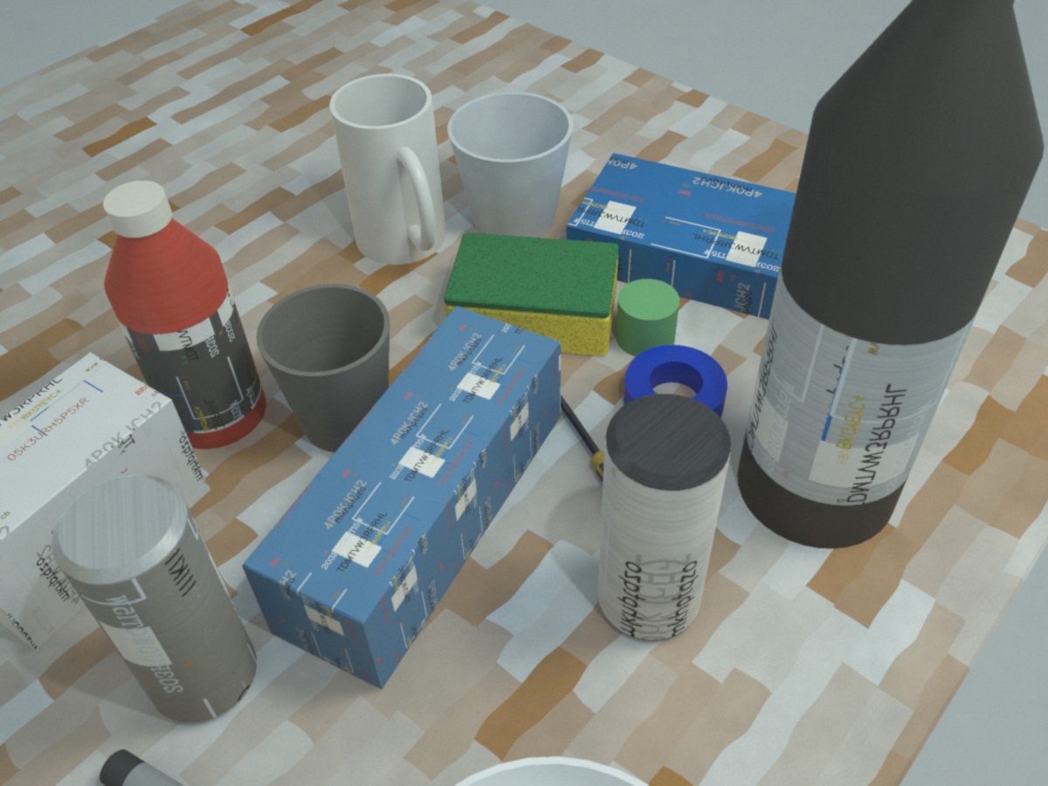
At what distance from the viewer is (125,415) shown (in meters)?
0.510

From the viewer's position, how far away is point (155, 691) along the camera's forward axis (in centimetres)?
45.4

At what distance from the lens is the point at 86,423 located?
50.7 centimetres

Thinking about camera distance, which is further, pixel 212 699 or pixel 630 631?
pixel 630 631

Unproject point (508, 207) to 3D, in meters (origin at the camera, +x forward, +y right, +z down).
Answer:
(0.687, -0.011, -0.128)

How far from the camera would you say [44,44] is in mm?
2571

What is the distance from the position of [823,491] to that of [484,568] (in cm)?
18.1

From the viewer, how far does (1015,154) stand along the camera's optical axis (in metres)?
0.366

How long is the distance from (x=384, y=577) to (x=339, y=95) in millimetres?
349

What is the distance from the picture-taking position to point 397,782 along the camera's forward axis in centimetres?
45.9

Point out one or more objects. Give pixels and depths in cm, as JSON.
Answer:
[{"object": "cup", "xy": [327, 344], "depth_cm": 59.9}, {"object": "cylinder", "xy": [646, 315], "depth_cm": 61.5}]

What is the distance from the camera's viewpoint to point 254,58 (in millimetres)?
908

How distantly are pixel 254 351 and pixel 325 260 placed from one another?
97mm

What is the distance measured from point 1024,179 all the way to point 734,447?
250mm

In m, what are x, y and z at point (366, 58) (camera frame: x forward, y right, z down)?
(0.902, -0.143, -0.303)

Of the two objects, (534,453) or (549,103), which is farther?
(549,103)

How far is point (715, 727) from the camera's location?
47.2cm

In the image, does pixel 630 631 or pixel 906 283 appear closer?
pixel 906 283
